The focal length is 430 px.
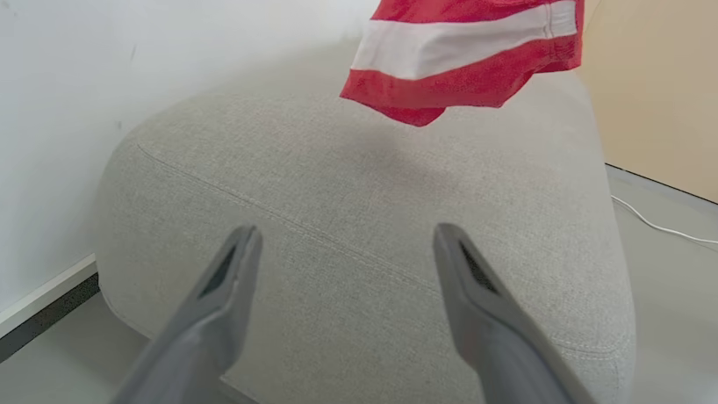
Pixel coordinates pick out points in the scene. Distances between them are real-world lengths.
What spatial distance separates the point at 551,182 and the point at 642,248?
86.1 cm

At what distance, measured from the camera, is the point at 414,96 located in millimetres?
326

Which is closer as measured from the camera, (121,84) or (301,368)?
(301,368)

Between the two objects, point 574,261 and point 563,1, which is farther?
point 574,261

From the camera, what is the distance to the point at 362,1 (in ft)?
3.886

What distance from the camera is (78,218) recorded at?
570mm

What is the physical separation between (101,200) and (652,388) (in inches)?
36.32

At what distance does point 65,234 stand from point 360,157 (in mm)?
428

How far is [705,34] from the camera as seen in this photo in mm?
1277

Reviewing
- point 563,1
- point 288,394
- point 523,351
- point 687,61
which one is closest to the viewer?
point 523,351

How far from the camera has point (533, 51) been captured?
26.5 centimetres

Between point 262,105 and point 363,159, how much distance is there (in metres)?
0.141

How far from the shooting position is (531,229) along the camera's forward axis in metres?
0.417

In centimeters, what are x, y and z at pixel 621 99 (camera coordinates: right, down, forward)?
(86.1, -33.7, 143.5)

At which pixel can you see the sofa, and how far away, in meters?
[346, 324], 0.370 meters

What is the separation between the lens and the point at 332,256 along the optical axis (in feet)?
1.226

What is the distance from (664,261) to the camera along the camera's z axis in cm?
113.3

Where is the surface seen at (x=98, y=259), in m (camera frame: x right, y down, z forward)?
(-0.303, 0.067, 0.479)
